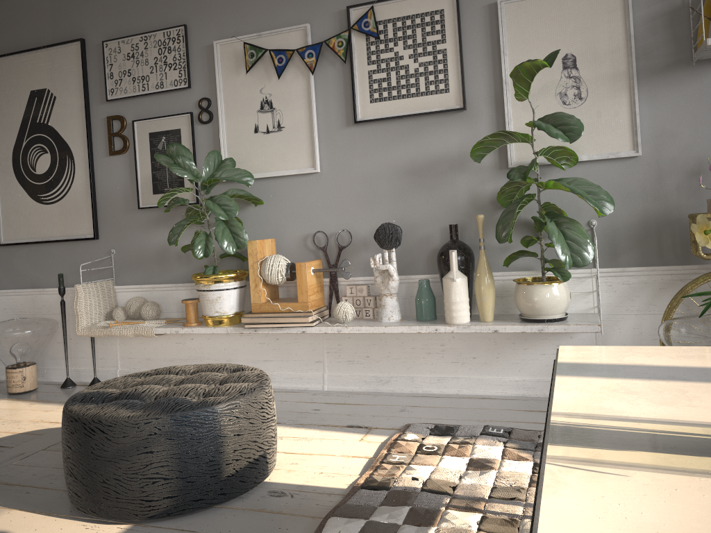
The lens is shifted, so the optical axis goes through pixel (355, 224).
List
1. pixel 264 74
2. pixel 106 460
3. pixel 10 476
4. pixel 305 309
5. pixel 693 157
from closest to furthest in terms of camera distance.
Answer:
pixel 106 460 → pixel 10 476 → pixel 693 157 → pixel 305 309 → pixel 264 74

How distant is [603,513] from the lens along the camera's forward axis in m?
0.74

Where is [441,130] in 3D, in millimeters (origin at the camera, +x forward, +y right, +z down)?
(3054, 430, -466)

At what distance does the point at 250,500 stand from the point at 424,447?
2.20 feet

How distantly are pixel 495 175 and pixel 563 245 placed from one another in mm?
596

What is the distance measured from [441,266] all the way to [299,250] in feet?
2.74

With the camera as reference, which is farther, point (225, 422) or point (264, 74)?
point (264, 74)

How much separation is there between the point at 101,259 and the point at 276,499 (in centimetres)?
219

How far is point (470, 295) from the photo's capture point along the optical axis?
9.49 feet

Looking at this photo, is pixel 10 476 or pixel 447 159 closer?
pixel 10 476

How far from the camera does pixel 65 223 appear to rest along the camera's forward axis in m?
3.85

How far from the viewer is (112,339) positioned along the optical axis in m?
3.77

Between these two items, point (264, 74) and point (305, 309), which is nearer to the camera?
point (305, 309)

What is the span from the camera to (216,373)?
2346 millimetres

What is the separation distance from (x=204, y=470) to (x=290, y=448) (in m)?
0.60

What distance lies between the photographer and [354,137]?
321cm

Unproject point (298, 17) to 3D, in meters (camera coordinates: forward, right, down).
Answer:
(3.30, -0.30, -1.12)

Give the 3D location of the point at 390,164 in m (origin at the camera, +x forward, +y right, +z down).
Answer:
(3.15, 0.18, -0.31)

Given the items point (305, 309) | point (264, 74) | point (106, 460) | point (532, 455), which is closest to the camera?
point (106, 460)

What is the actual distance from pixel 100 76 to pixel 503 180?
2.50 metres

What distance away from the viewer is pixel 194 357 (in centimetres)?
357

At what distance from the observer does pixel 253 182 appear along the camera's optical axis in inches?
123

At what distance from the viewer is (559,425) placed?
1.06 metres
